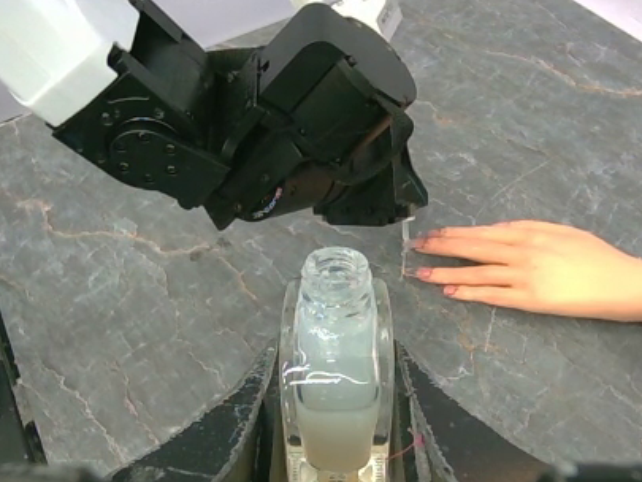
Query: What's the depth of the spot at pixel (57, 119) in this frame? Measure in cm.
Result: Approx. 29.5 cm
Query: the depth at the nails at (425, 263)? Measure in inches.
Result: Approx. 19.9 in
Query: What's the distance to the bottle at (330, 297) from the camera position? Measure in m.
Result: Approx. 0.114 m
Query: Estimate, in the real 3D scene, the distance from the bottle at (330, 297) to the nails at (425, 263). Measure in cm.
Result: Approx. 40.2 cm
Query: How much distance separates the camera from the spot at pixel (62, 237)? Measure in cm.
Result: Approx. 55.8 cm
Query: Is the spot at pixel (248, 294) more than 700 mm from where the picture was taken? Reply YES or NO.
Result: NO
